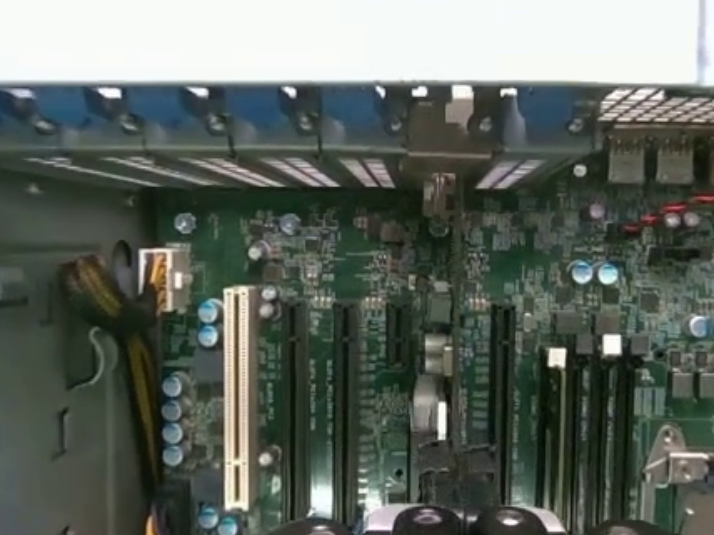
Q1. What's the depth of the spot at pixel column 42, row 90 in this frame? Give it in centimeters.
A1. 14.2 centimeters.

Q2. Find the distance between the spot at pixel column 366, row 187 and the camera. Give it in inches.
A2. The camera is 9.7 inches from the spot at pixel column 366, row 187.

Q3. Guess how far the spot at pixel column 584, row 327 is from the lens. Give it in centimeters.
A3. The depth is 25.0 centimeters.

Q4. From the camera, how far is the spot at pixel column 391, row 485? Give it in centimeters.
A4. Maybe 26.1 centimeters.

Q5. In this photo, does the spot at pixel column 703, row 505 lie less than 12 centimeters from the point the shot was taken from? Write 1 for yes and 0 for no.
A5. 0

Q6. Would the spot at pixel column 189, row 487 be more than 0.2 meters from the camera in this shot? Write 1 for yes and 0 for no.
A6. 1

